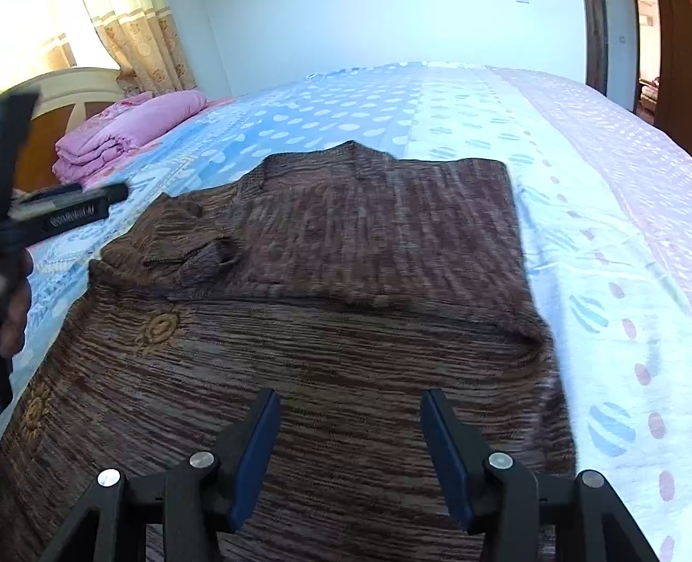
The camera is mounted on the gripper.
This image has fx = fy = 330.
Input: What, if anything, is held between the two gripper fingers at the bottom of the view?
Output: The gripper fingers at the bottom of the view are open and hold nothing between them.
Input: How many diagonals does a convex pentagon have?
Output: A convex pentagon has five diagonals.
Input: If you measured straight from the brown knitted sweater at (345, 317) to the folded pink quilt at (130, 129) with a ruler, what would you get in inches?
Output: 43 inches
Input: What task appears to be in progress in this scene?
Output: A garment appears to be in the process of being folded.
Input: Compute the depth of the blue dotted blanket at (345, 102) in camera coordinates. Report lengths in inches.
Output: 24 inches
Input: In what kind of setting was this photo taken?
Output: A bedroom
